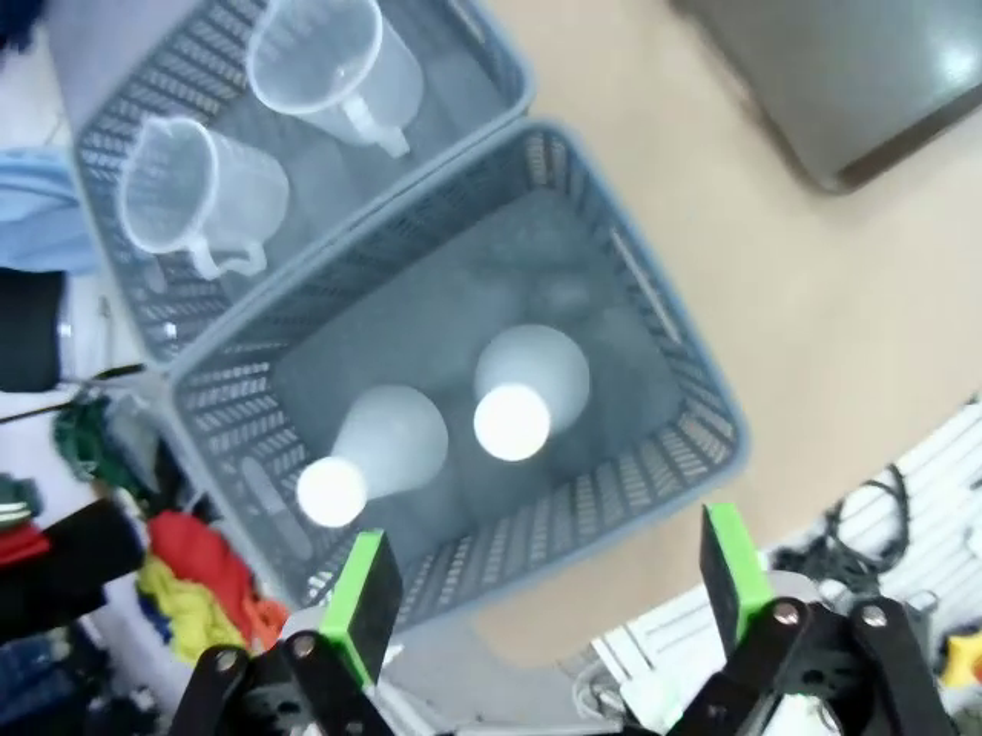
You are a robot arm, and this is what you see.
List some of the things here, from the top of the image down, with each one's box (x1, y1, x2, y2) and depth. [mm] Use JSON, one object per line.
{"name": "gray plastic basket", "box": [75, 0, 532, 370], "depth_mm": 388}
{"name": "clear plastic measuring cup", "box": [246, 0, 423, 158], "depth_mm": 387}
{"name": "clear plastic measuring cup", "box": [117, 117, 288, 281], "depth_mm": 405}
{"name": "gray plastic basket", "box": [170, 123, 747, 627], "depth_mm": 400}
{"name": "light blue cloth", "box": [0, 147, 98, 274], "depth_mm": 954}
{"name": "black cable", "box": [772, 465, 910, 595], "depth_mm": 517}
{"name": "red cloth", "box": [147, 511, 253, 642], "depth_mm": 1303}
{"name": "yellow cloth", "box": [137, 555, 246, 664], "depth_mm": 1243}

